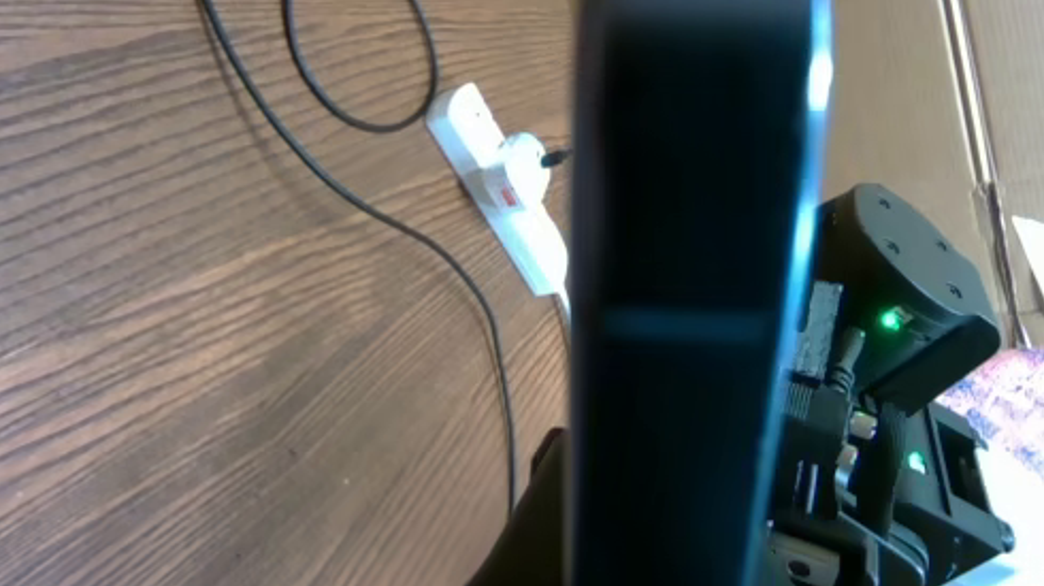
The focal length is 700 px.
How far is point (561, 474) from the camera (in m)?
0.08
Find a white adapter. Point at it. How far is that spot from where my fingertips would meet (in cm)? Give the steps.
Where the fingertips would meet: at (600, 468), depth ~ 9.5 cm
White adapter: at (503, 175), depth ~ 55.2 cm
Forward = object depth - fingertip depth = 55.2 - 9.5 = 45.7 cm
Right of the fingertips ~ -8.1 cm
Down from the fingertips ~ -7.2 cm
Straight-line distance = sqrt(forward**2 + right**2 + down**2) = sqrt(45.7**2 + (-8.1)**2 + (-7.2)**2) = 47.0 cm
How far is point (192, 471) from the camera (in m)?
0.31
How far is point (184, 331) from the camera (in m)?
0.32
